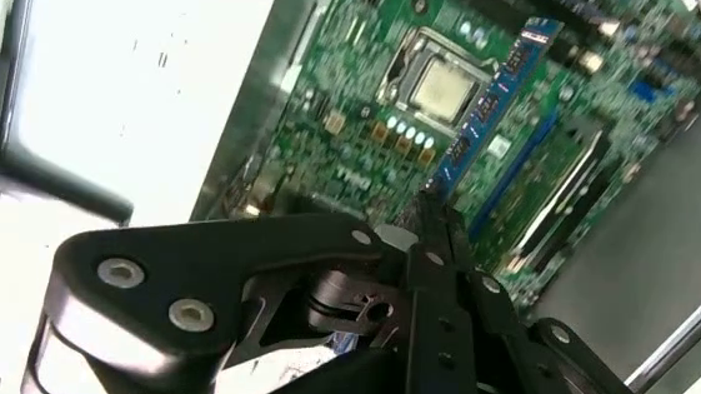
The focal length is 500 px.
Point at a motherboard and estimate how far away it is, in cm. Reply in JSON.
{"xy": [405, 53], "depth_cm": 31.8}
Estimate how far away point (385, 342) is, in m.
0.104
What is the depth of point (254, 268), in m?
0.091
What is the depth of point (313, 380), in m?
0.078
